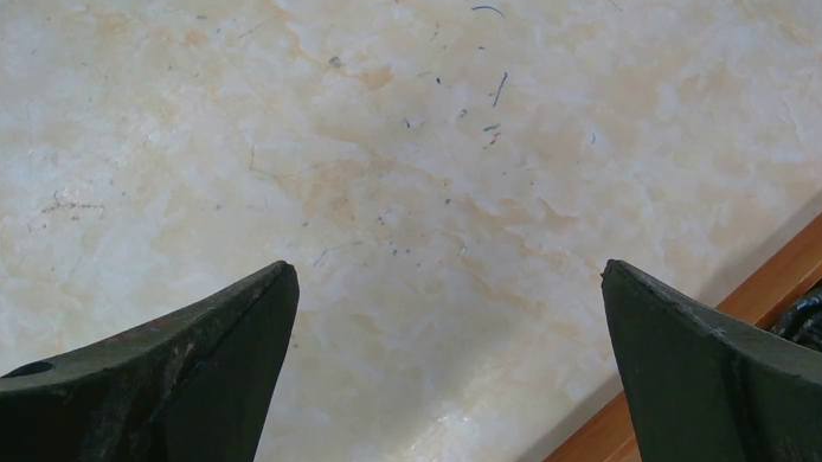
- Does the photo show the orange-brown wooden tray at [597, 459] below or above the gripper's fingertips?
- Below.
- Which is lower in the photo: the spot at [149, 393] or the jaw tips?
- The spot at [149, 393].
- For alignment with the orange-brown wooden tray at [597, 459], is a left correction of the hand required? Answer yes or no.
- No.
